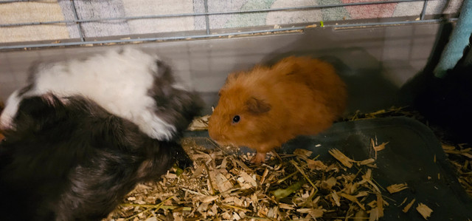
What gripper opening do I need for the dried grass piece at pixel (287, 190)? Approximately 0.011 m
Determine the physical width of the brown guinea pig at pixel (277, 105). Approximately 0.110 m
how long is the dried grass piece at pixel (287, 190) Approximately 0.050 m
Can u tell how long the brown guinea pig at pixel (277, 105) is Approximately 0.206 m
